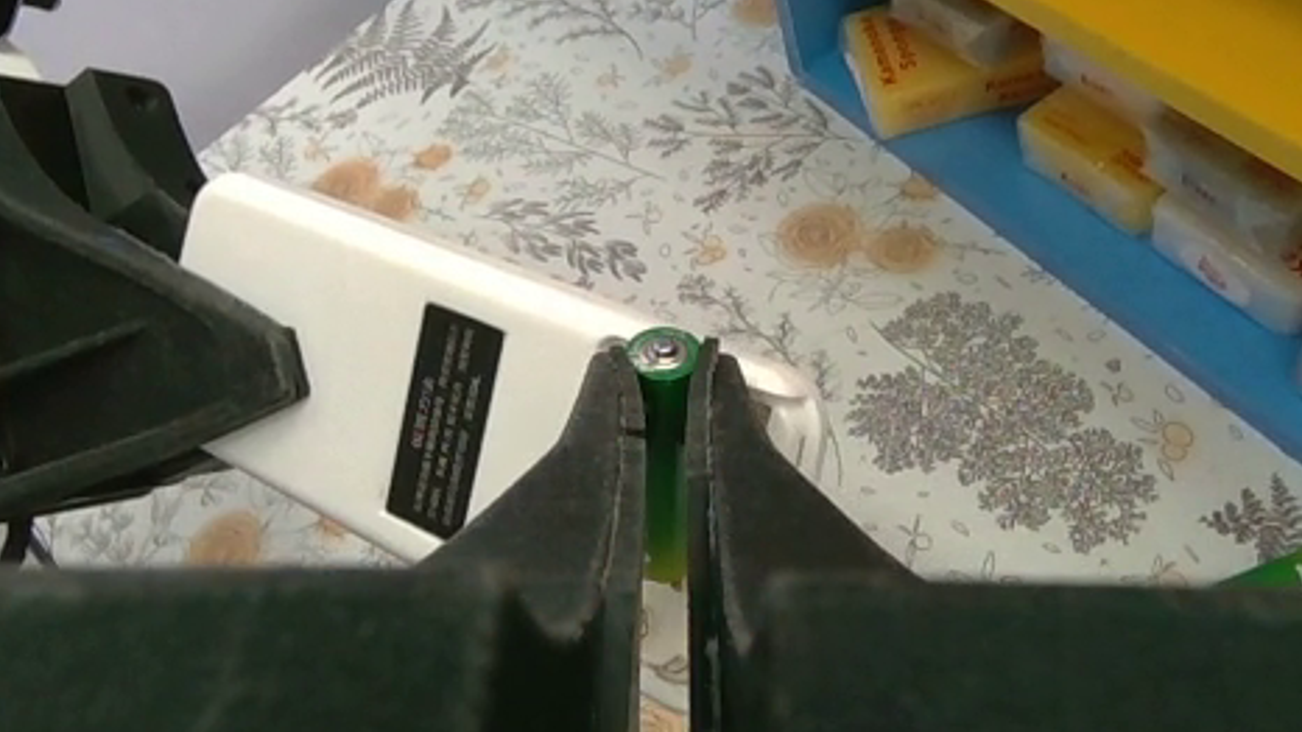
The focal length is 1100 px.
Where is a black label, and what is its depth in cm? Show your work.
Pixel: (462, 347)
Edge pixels: (423, 528), (465, 317)
Size in the image = √((465 − 423)² + (528 − 317)²) = 215 px
Actual size ≈ 3.6 cm
Depth = focal length × actual size / size in the image = 1100 × 3.6 / 215 = 18.4 cm
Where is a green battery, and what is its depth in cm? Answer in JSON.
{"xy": [666, 356], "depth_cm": 13.9}
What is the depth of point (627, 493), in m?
0.098
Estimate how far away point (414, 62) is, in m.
0.686
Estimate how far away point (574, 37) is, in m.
0.662
